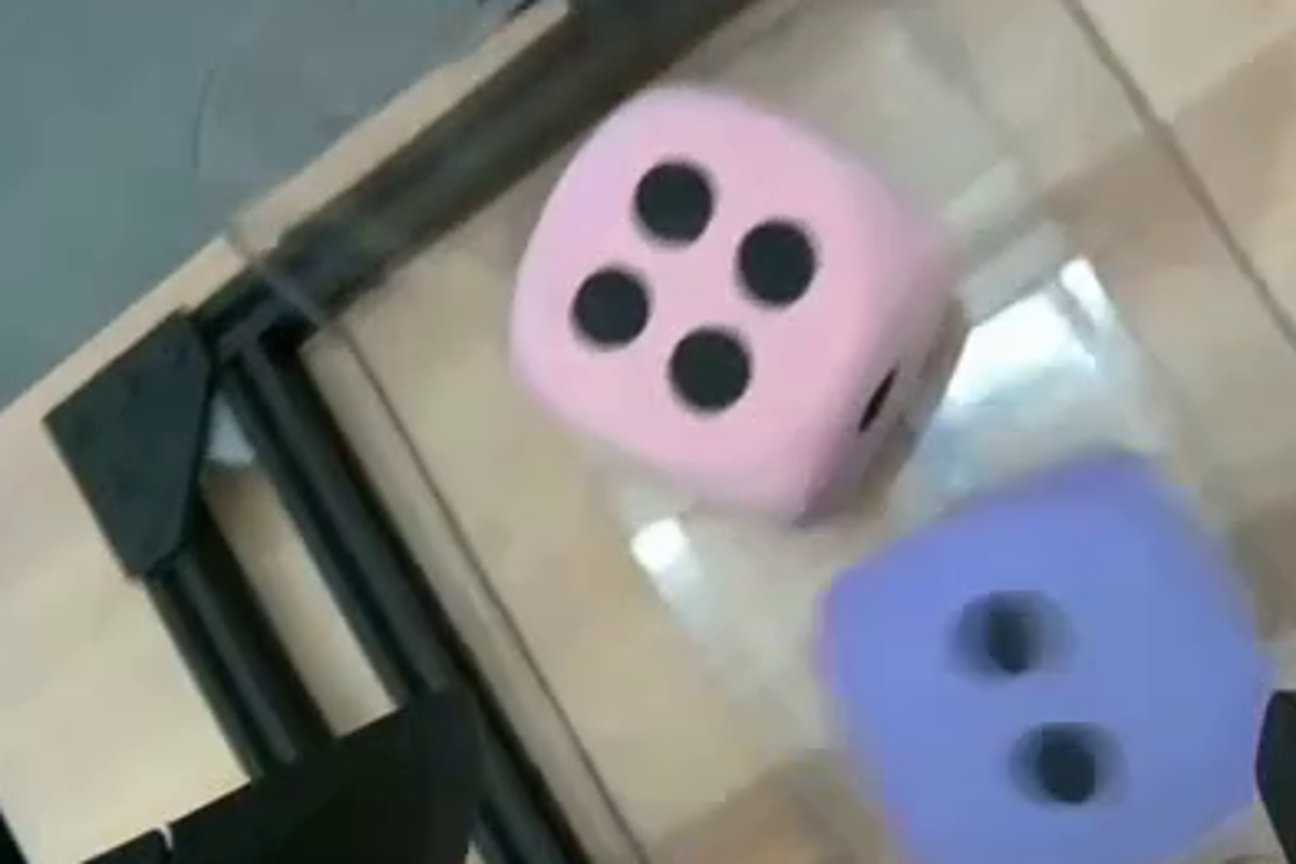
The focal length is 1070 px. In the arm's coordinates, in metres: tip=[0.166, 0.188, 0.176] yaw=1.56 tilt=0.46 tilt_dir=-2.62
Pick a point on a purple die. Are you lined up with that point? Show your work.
Purple die: at (1043, 684)
Going straight down, the gripper lands at: (968, 680)
Gap right in the picture ≈ 0.015 m
Gap up in the picture ≈ -0.001 m
Picture right, in the arm's axes = (cos(yaw), sin(yaw)) = (cos(1.56), sin(1.56)) = (0.011, 1.000)
Picture up, in the arm's axes = (-sin(yaw), cos(yaw)) = (-1.000, 0.011)
Move = gap right × picture right + gap up × picture up = 0.015 × (0.011, 1.000) + (-0.001) × (-1.000, 0.011) = (0.001, 0.015) m
Target = tip + move = (0.166, 0.188) + (0.001, 0.015) = (0.167, 0.203) m
Distance to move = √(0.001² + 0.015²) = 0.015 m
Lined up (within 0.02 m)? 0.015 < 0.02, so yes
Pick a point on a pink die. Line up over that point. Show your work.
Pink die: at (730, 258)
Going straight down, the gripper lands at: (968, 680)
Gap right in the picture ≈ -0.046 m
Gap up in the picture ≈ 0.085 m
Picture right, in the arm's axes = (cos(yaw), sin(yaw)) = (cos(1.56), sin(1.56)) = (0.011, 1.000)
Picture up, in the arm's axes = (-sin(yaw), cos(yaw)) = (-1.000, 0.011)
Move = gap right × picture right + gap up × picture up = -0.046 × (0.011, 1.000) + 0.085 × (-1.000, 0.011) = (-0.086, -0.045) m
Target = tip + move = (0.166, 0.188) + (-0.086, -0.045) = (0.080, 0.143) m
Distance to move = √((-0.086)² + (-0.045)²) = 0.097 m
Already lined up (within 0.02 m)? 0.097 ≥ 0.02, so no
